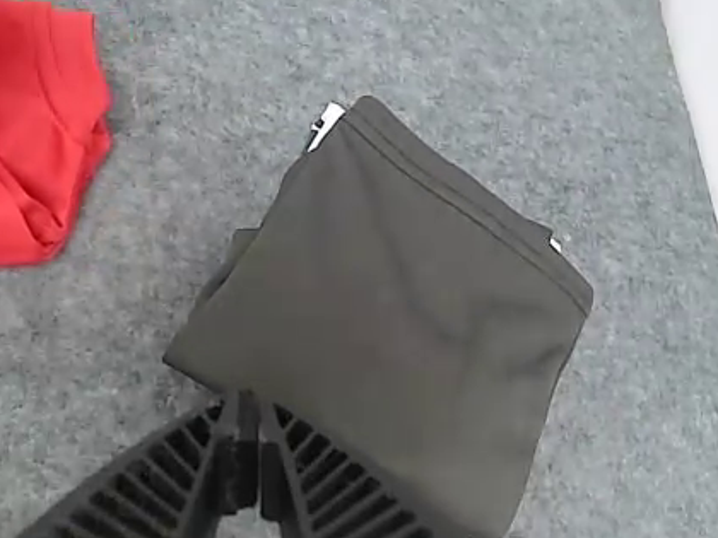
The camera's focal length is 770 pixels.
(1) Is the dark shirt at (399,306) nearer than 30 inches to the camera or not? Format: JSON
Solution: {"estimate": true}
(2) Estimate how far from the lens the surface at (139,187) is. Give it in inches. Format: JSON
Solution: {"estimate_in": 13.6}
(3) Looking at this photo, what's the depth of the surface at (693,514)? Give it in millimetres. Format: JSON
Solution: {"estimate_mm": 443}
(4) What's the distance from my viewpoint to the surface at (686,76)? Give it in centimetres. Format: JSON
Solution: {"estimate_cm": 59.7}
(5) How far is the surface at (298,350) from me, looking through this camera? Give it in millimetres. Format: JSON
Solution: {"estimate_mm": 311}
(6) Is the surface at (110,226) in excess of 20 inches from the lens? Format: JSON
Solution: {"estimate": false}
